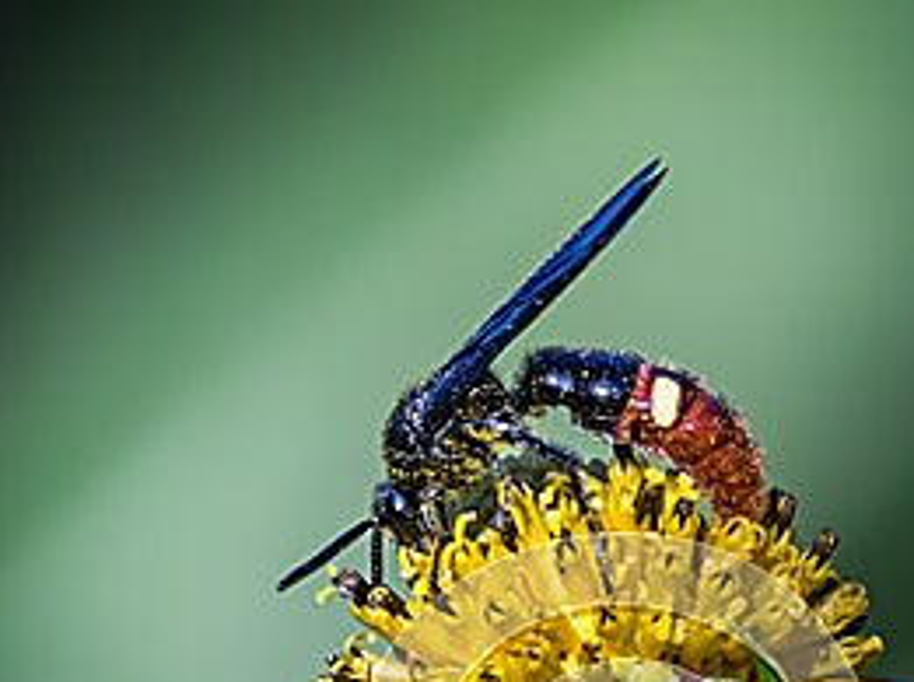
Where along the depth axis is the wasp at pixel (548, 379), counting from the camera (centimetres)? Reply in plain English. In this image, the depth of the wasp at pixel (548, 379) is roughly 20 centimetres.
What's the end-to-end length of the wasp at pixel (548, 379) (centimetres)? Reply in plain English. Based on the photo, the length of the wasp at pixel (548, 379) is estimated at 2 centimetres.
